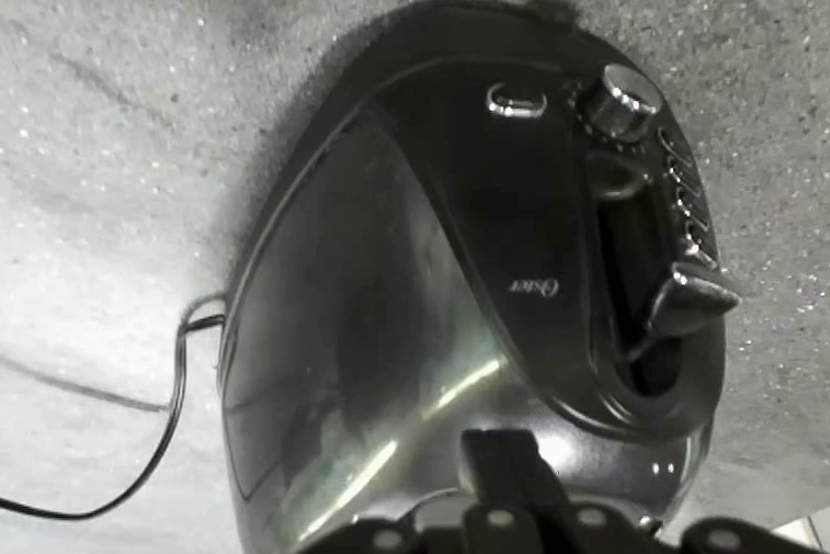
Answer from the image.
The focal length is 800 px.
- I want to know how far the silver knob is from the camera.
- Roughly 265 millimeters
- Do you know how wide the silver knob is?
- Roughly 23 millimeters
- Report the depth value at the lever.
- Roughly 251 millimeters
